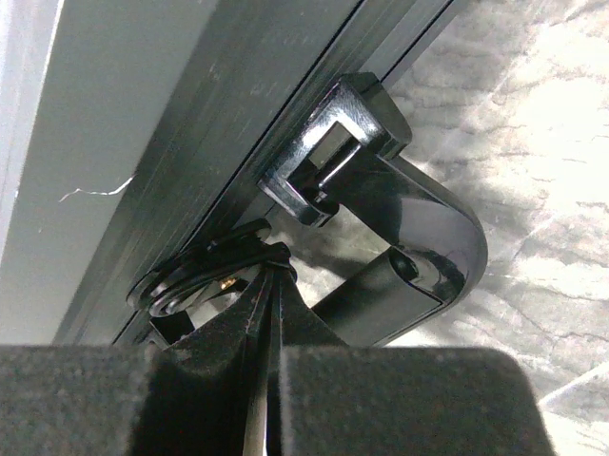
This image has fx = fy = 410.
depth of the point at x=485, y=199: 12 centimeters
estimated 3D distance, the point at x=246, y=339 to the point at x=288, y=199: 4 centimeters
closer one (the point at x=246, y=339, the point at x=271, y=145): the point at x=246, y=339
camera-to-point at x=506, y=193 distance: 12 centimeters
Distance (the point at x=607, y=63, the point at x=485, y=199): 4 centimeters
distance from the point at x=328, y=279 to the point at x=506, y=193: 7 centimeters
